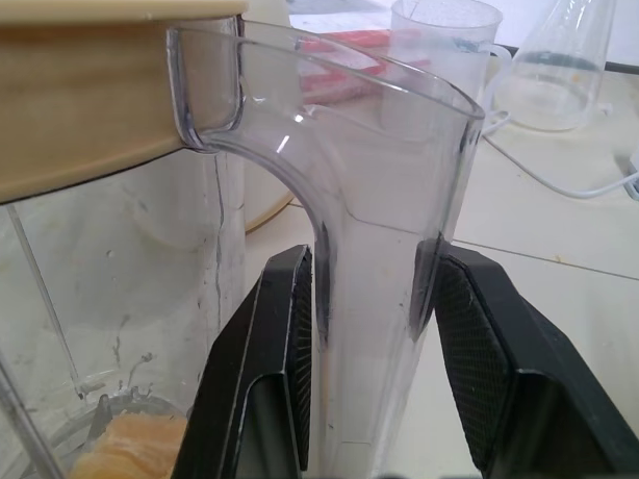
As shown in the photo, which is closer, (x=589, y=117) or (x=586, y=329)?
(x=586, y=329)

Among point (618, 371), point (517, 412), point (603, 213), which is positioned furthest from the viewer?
point (603, 213)

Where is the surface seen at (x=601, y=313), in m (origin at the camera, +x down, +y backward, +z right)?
(0.044, -0.242, 0.165)

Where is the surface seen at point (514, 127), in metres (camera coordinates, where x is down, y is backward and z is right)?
(-0.111, -0.405, 0.193)

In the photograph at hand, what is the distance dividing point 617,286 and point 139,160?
0.292 metres

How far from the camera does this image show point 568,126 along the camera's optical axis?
411mm

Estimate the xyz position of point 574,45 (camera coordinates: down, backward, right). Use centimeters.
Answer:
(-18.2, -38.2, 23.9)

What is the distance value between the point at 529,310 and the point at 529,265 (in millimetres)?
224

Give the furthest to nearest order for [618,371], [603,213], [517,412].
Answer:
1. [603,213]
2. [618,371]
3. [517,412]

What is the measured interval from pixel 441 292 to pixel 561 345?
0.025m

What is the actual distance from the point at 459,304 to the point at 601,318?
0.218 metres

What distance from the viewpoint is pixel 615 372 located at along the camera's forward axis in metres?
0.212

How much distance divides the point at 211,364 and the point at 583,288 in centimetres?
26.4

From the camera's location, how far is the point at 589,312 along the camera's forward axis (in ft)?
0.791

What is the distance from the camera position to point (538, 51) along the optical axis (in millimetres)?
393

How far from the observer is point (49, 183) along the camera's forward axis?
6.2 cm

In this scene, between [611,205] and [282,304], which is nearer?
[282,304]

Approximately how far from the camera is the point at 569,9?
359mm

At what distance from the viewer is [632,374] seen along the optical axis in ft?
0.696

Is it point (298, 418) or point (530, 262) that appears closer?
point (298, 418)

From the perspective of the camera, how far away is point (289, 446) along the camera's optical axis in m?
0.065

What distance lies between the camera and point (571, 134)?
15.82 inches
